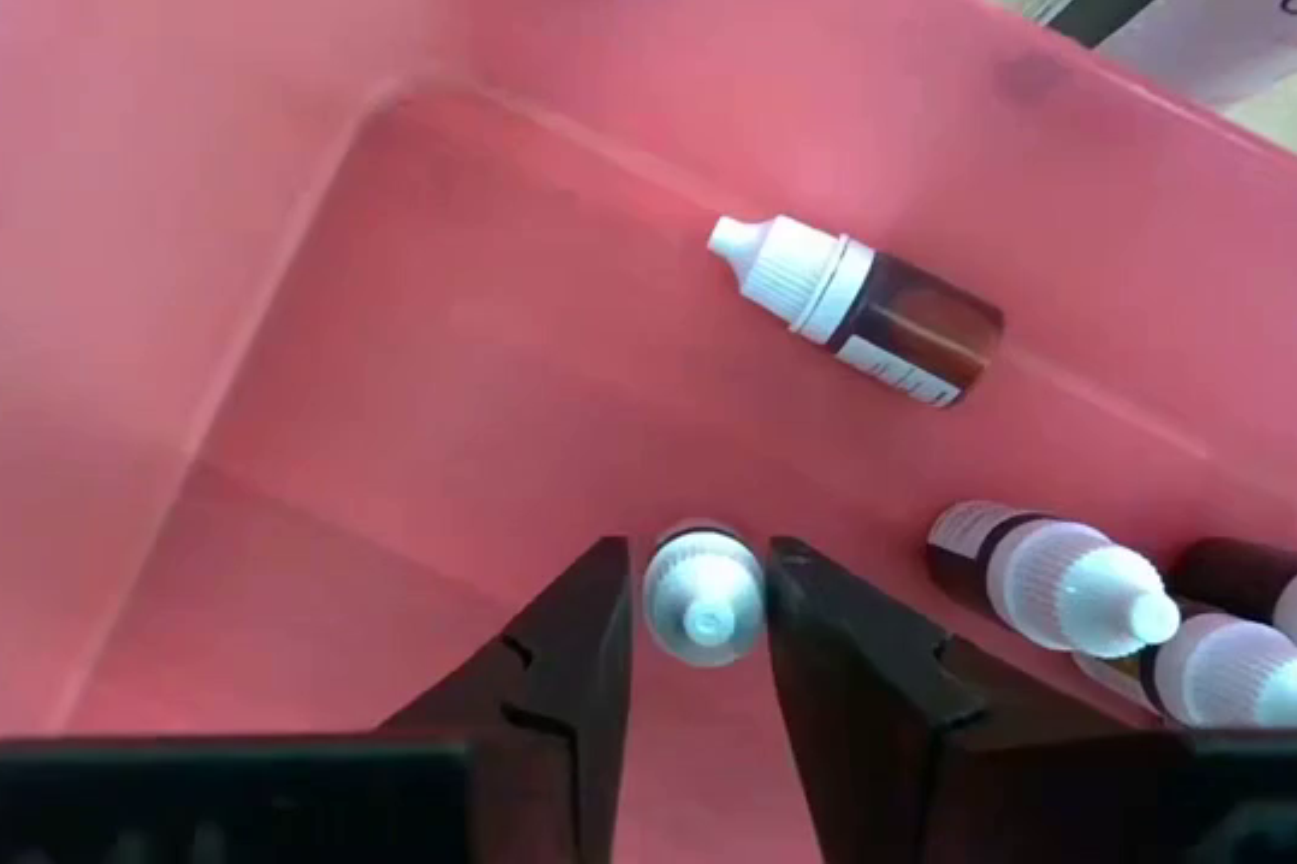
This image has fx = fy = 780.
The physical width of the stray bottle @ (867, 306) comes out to 17mm.
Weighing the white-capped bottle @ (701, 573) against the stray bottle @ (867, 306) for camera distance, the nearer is the white-capped bottle.
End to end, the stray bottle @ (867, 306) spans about 49mm.
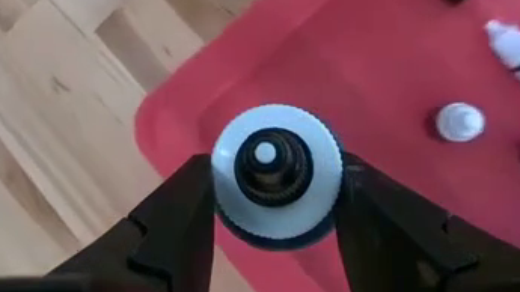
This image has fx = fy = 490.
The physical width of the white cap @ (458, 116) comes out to 21mm.
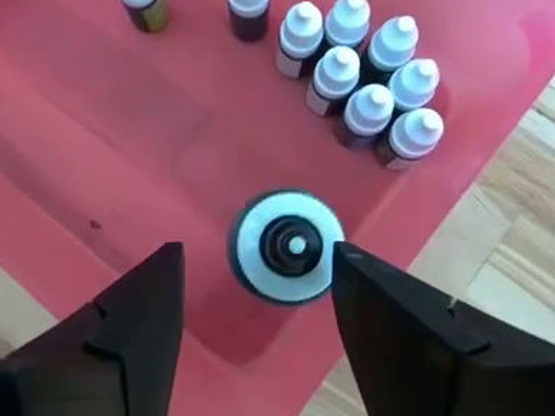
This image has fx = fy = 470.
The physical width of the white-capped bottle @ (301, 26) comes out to 16mm.
